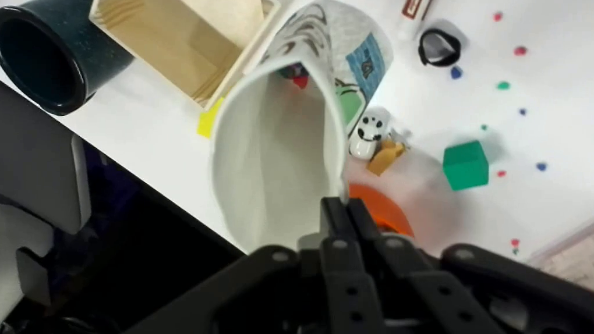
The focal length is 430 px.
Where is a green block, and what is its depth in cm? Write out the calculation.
Location: (465, 161)
Endpoints: (460, 144), (471, 187)
Size in the image = sqrt((471 - 460)^2 + (187 - 144)^2) = 44 px
True size: about 3.9 cm
Distance from the camera = focal length * true size / size in the image = 430 * 3.9 / 44 = 38.1 cm
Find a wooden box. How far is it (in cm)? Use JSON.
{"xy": [188, 8], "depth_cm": 40.0}
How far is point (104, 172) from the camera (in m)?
1.214
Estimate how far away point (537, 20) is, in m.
0.307
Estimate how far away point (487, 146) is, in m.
0.379
